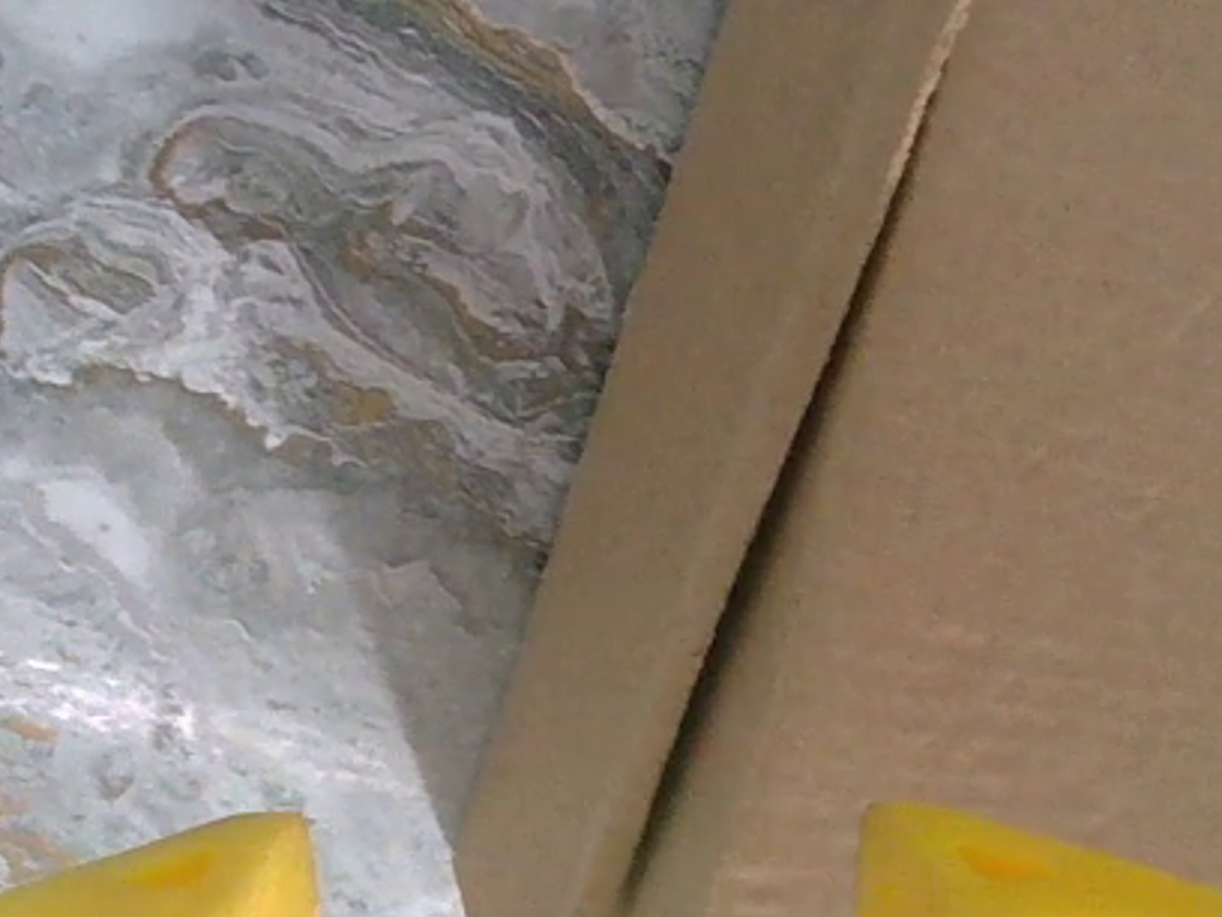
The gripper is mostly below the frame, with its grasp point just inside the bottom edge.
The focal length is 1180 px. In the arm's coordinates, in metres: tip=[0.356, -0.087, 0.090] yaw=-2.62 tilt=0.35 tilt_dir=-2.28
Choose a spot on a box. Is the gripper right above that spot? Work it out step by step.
Box: at (1043, 474)
Going straight down, the gripper lands at: (401, 516)
Error right in the picture ≈ 0.064 m
Error up in the picture ≈ 0.016 m
Picture right, in the arm's axes = (cos(yaw), sin(yaw)) = (cos(-2.62), sin(-2.62)) = (-0.867, -0.498)
Picture up, in the arm's axes = (-sin(yaw), cos(yaw)) = (0.498, -0.867)
Move = error right * picture right + error up * picture up = 0.064 * (-0.867, -0.498) + 0.016 * (0.498, -0.867) = (-0.048, -0.046) m
Target = tip + move = (0.356, -0.087) + (-0.048, -0.046) = (0.308, -0.133) m
Distance to move = sqrt((-0.048)^2 + (-0.046)^2) = 0.066 m
Lined up (within 0.02 m)? 0.066 >= 0.02, so no
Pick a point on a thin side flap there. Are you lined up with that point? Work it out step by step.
Thin side flap there: at (837, 31)
Going straight down, the gripper lands at: (401, 516)
Error right in the picture ≈ 0.042 m
Error up in the picture ≈ 0.063 m
Picture right, in the arm's axes = (cos(yaw), sin(yaw)) = (cos(-2.62), sin(-2.62)) = (-0.867, -0.498)
Picture up, in the arm's axes = (-sin(yaw), cos(yaw)) = (0.498, -0.867)
Move = error right * picture right + error up * picture up = 0.042 * (-0.867, -0.498) + 0.063 * (0.498, -0.867) = (-0.005, -0.076) m
Target = tip + move = (0.356, -0.087) + (-0.005, -0.076) = (0.351, -0.163) m
Distance to move = sqrt((-0.005)^2 + (-0.076)^2) = 0.076 m
Lined up (within 0.02 m)? 0.076 >= 0.02, so no
